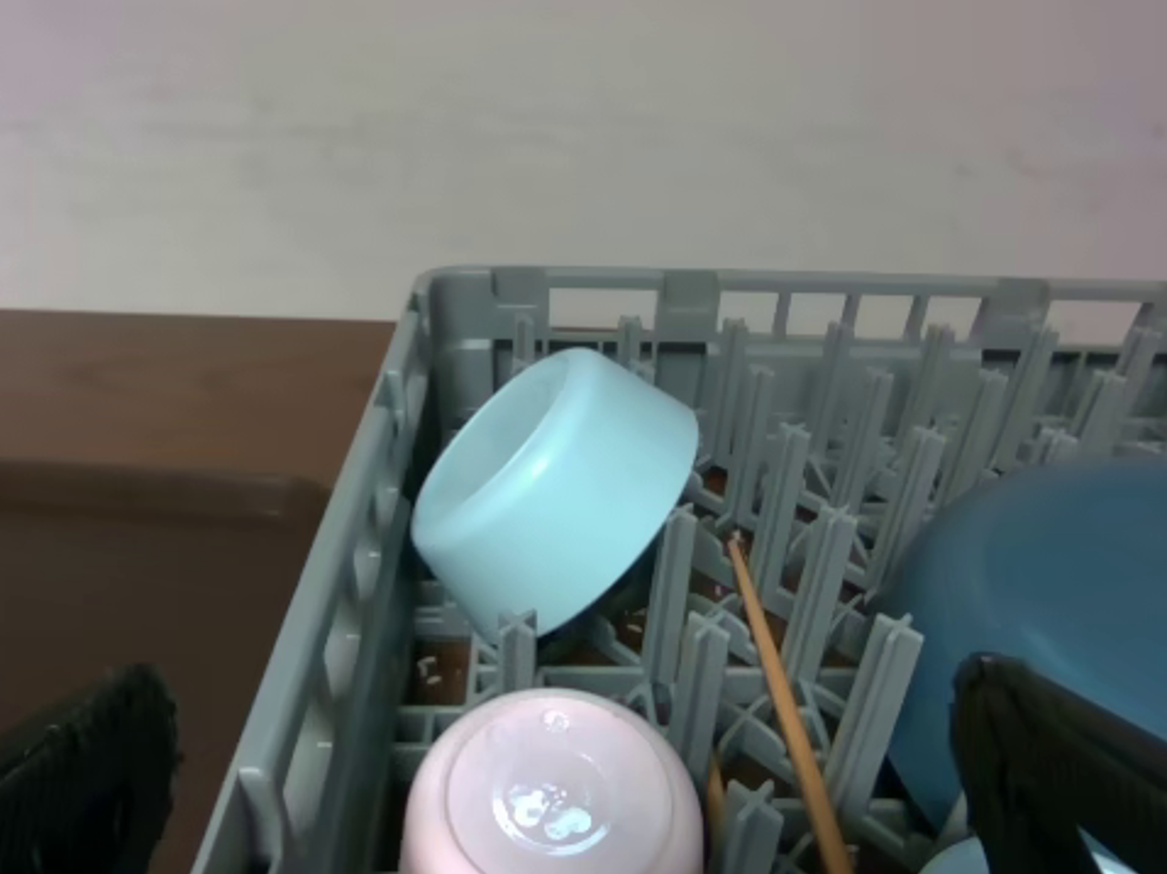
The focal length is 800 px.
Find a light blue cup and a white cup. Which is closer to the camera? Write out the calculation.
Light blue cup: pixel (555, 484), depth: about 25.0 cm
White cup: pixel (555, 797), depth: about 15.0 cm
Comparison: 15.0 < 25.0
Closer: white cup
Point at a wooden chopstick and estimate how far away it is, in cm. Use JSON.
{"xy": [814, 794], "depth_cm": 24.7}
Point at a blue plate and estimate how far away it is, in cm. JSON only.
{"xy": [1134, 572], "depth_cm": 22.7}
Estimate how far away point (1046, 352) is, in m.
0.443
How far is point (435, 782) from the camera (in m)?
0.153
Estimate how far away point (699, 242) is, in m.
0.582
